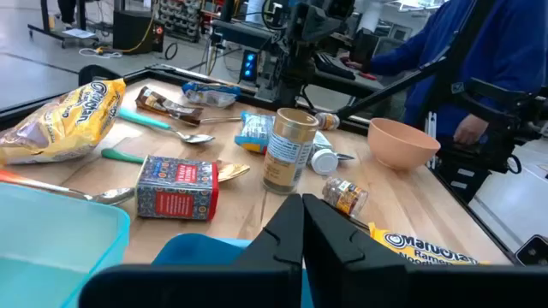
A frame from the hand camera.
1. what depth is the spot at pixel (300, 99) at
about 31.1 inches
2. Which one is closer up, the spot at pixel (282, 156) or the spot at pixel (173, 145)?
the spot at pixel (282, 156)
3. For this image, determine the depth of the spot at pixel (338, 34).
about 21.0 inches
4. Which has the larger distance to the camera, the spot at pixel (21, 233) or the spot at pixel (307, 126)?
the spot at pixel (307, 126)
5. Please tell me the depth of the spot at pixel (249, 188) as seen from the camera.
about 15.4 inches
